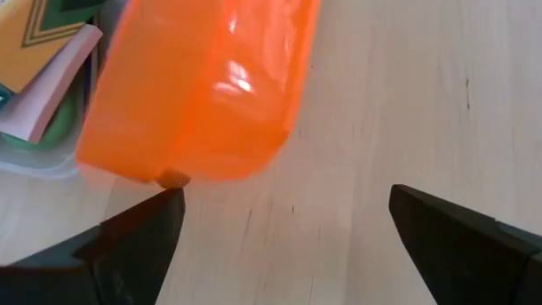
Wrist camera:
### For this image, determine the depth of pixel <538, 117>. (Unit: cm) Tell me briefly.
I'd say 18.6 centimeters.

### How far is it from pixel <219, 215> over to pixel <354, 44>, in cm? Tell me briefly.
Best guess: 14.4 centimeters.

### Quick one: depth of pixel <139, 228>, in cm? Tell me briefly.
Looks like 7.5 centimeters.

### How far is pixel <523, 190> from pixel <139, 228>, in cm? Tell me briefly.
About 20.9 centimeters.

